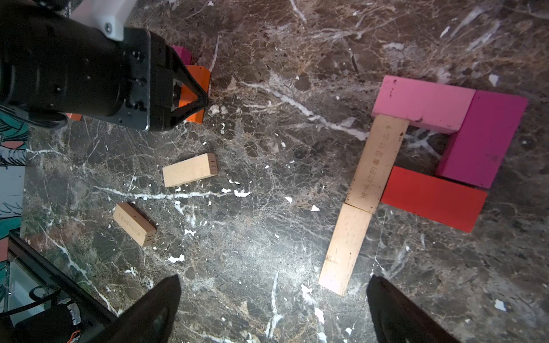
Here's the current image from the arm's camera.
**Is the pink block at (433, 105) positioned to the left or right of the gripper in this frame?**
Horizontally, the pink block at (433, 105) is offset from the gripper to the right.

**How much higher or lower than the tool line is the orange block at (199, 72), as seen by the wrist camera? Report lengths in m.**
According to the wrist camera, the orange block at (199, 72) sits relative to the claw's center line at 0.09 m up.

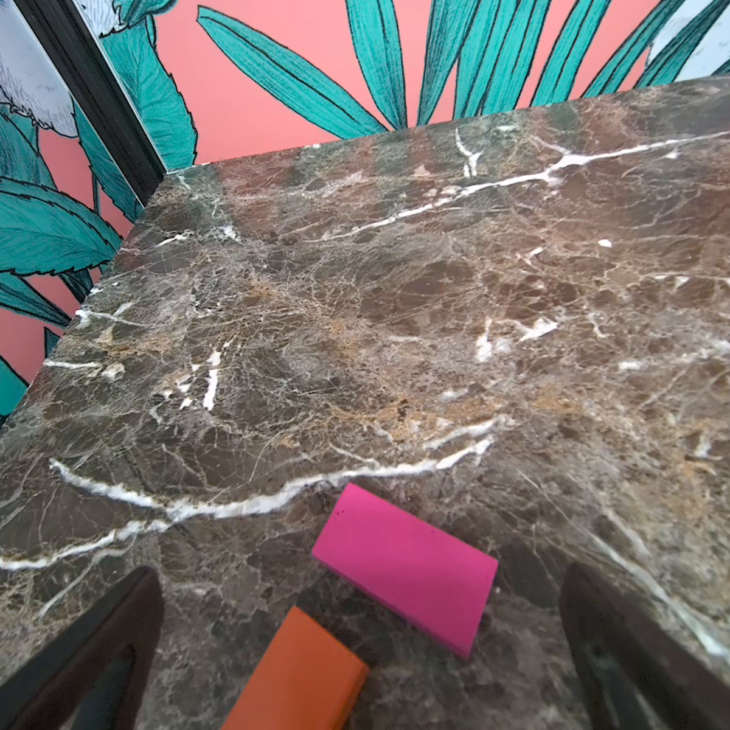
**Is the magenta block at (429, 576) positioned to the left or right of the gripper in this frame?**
Horizontally, the magenta block at (429, 576) is offset from the gripper to the right.

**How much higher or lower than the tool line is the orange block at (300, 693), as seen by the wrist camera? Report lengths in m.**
According to the wrist camera, the orange block at (300, 693) sits relative to the claw's center line at 0.05 m down.

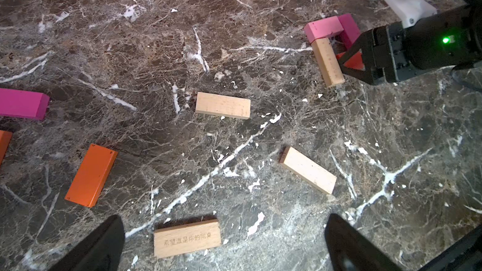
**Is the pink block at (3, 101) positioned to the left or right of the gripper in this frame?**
Horizontally, the pink block at (3, 101) is offset from the gripper to the left.

